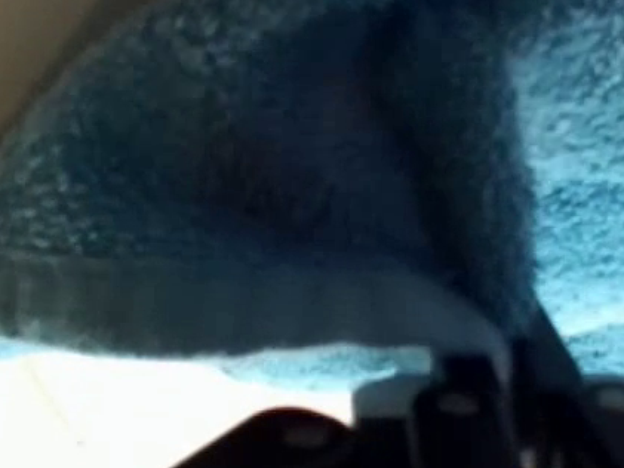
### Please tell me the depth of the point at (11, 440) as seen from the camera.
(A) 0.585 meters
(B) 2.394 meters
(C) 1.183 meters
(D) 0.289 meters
D

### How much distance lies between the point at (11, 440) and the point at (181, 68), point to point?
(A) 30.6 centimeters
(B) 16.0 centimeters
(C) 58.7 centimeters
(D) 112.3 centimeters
B

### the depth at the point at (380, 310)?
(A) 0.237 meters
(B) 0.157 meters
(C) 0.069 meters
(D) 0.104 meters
B

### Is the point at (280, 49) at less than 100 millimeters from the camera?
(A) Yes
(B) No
B

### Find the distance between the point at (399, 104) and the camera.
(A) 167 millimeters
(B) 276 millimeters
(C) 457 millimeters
A

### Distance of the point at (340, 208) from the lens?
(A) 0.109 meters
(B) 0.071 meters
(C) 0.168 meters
C

